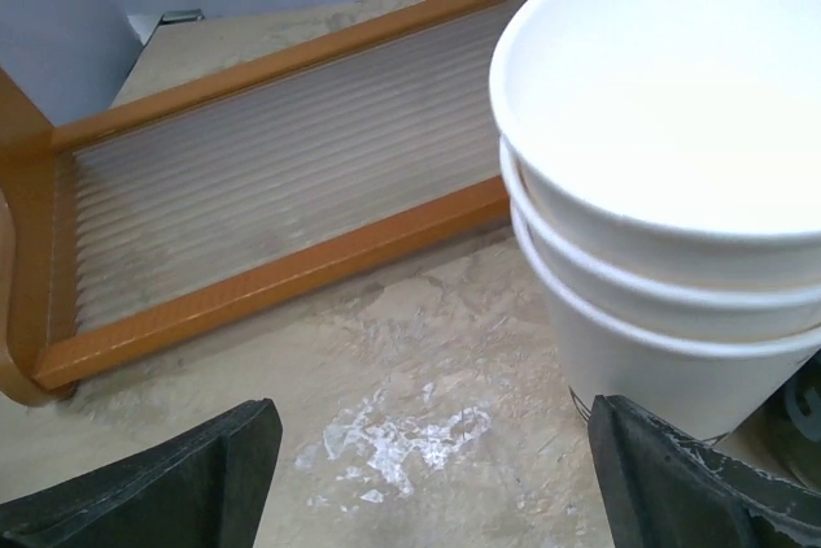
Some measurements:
end effector tip to the white cup at <668, 308> distance (centimetres): 7.1
